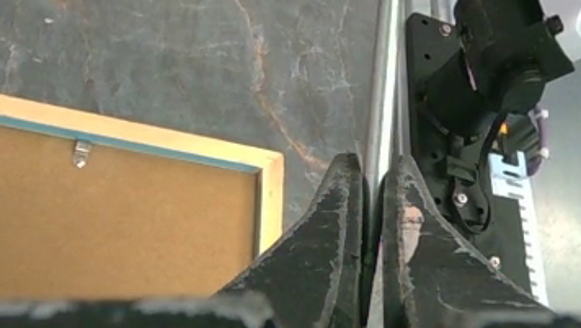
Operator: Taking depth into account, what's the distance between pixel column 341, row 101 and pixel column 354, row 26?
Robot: 3.3 in
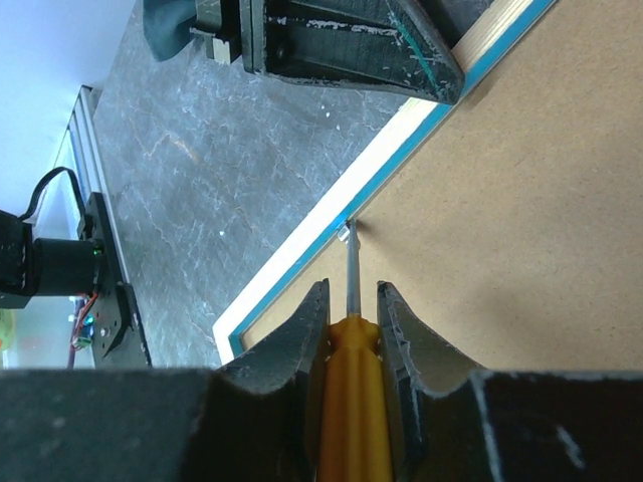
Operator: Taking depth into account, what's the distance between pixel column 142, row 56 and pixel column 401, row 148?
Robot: 16.5 in
